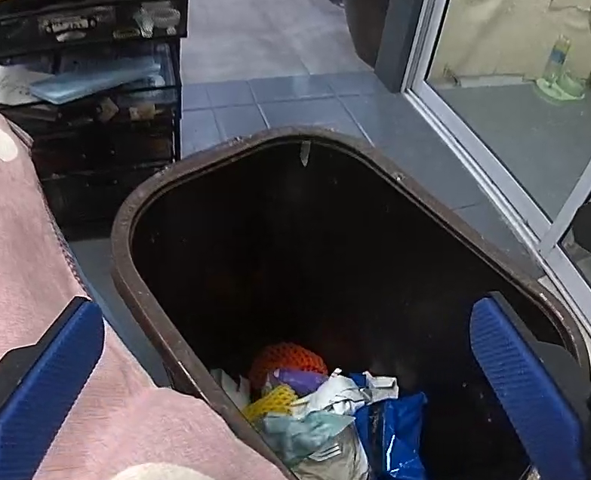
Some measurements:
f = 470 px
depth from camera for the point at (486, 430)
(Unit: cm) 33.2 cm.
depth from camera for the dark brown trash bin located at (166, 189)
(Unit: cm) 30.6 cm.
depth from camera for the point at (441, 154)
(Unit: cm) 143.9 cm.
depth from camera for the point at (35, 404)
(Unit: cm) 7.7 cm.
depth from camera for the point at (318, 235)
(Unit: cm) 41.8 cm.
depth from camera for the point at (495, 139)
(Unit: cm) 143.2 cm.
